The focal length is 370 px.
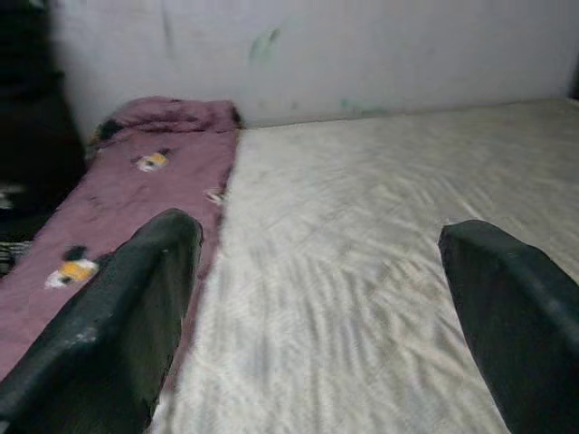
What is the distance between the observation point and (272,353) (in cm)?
55.5

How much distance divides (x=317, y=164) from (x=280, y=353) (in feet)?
2.069

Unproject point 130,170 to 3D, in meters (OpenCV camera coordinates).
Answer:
(-0.458, -0.118, 1.059)

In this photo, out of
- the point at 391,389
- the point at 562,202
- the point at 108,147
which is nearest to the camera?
the point at 391,389

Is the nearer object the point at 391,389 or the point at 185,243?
the point at 185,243

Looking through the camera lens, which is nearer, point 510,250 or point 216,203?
point 510,250

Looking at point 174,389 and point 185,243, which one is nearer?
point 185,243

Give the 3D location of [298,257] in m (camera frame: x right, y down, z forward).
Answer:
(0.019, 0.091, 0.736)

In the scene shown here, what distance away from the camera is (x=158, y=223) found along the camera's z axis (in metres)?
0.087

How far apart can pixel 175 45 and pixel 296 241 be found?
0.846m

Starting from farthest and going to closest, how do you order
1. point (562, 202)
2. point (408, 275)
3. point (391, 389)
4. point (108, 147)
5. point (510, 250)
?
point (108, 147), point (562, 202), point (408, 275), point (391, 389), point (510, 250)

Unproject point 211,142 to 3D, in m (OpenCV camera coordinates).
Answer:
(-0.250, -0.220, 1.173)

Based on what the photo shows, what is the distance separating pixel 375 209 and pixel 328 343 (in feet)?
1.262

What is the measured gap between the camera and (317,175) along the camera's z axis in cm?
101.1

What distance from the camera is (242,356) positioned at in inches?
21.83

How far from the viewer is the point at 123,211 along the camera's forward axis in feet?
2.920

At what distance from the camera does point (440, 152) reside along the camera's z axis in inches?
42.42

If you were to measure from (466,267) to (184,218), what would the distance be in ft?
0.232

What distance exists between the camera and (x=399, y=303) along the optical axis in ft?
2.025

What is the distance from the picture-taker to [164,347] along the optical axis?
76 mm

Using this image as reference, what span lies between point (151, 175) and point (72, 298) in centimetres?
103.1

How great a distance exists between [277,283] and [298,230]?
0.168 meters

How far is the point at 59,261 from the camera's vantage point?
765 millimetres
